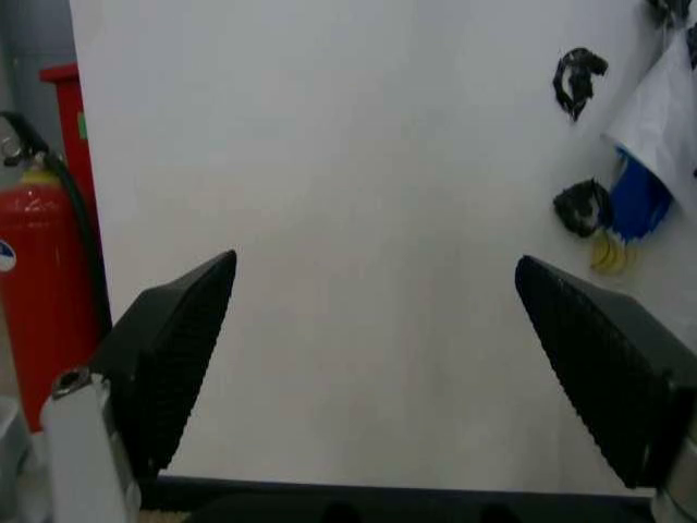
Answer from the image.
What's the range from the camera to pixel <234, 398>?
=> 0.57 meters
Estimate, in the real 3D scene, the distance from pixel <444, 423> to pixel <192, 108>.
=> 0.51 meters
Depth to pixel <192, 108>, please.
=> 0.50 meters
Work out how far pixel <205, 187> is from the camera's viewpoint.
=> 0.51 meters
Tell me if pixel <468, 159> is nearer to the camera than 0.27 meters.
=> No
how far is pixel <468, 159> from pixel <234, 398> in real life
=> 0.45 meters
